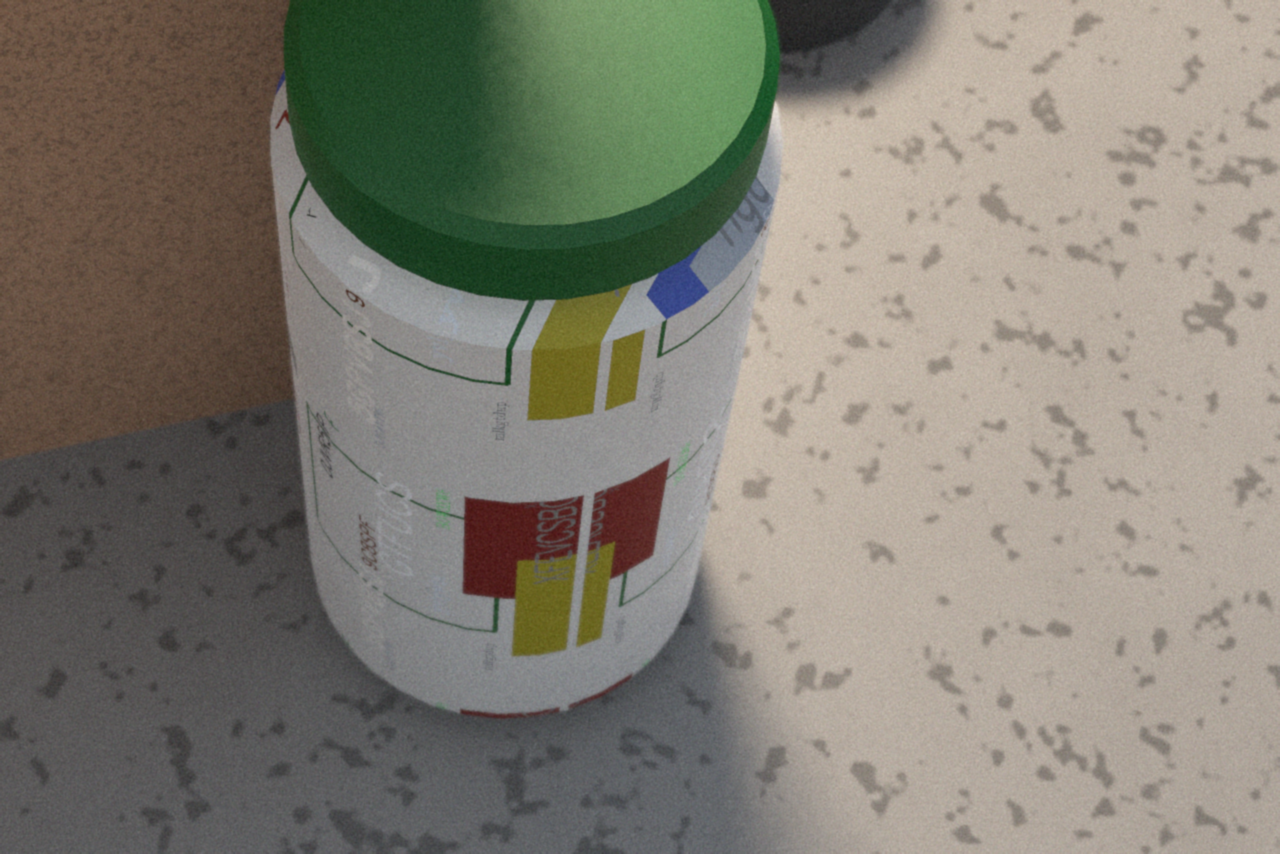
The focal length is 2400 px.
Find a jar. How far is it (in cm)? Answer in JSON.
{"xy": [518, 322], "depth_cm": 29.1}
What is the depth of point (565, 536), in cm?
33.7
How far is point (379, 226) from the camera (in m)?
0.283
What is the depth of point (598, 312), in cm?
29.2
